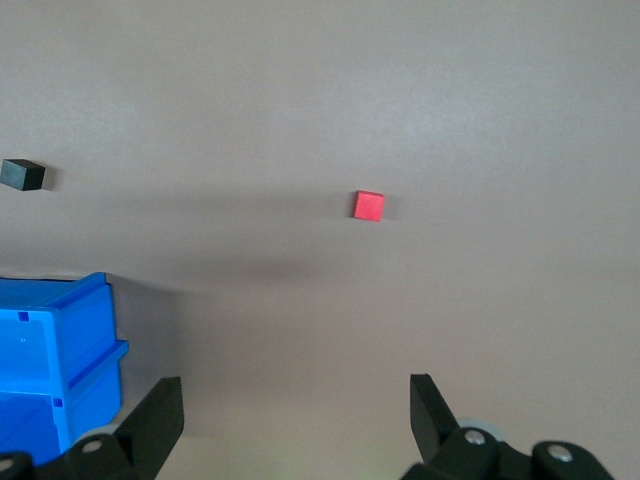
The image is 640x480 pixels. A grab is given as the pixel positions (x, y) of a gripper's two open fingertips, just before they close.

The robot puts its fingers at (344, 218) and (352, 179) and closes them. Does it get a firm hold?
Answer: No

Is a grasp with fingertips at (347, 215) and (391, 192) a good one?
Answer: Yes

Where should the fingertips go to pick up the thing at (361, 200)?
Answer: [[349, 201], [387, 207]]

